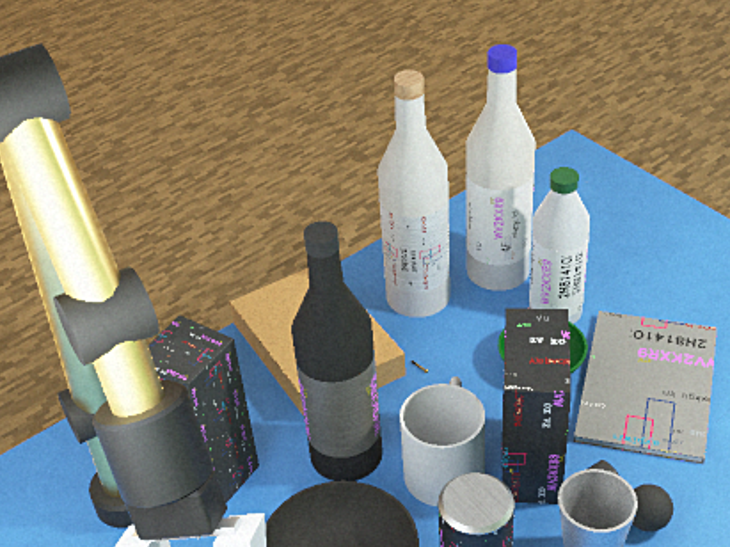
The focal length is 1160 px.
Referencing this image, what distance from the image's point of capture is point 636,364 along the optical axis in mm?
1263

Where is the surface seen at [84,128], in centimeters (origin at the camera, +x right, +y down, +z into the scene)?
(-68.1, -35.1, 282.3)

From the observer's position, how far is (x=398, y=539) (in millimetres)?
1100

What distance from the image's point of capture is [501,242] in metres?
1.330

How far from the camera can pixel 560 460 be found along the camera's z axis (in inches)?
43.23

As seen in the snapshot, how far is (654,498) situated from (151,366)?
520 millimetres

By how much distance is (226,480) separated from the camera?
1.154 m

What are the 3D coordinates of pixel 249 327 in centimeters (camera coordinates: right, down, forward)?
(-13.0, 6.1, 130.8)

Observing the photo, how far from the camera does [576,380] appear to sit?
1265 millimetres

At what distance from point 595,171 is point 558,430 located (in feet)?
1.843

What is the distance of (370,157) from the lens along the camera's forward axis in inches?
104.74

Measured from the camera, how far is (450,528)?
99.4 centimetres

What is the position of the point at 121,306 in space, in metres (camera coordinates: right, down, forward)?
(-0.166, 0.022, 0.793)

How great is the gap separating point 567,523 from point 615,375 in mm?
264

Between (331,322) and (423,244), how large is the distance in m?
0.264

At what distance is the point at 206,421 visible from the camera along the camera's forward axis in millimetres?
1085

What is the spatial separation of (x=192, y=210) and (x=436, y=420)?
58.07 inches
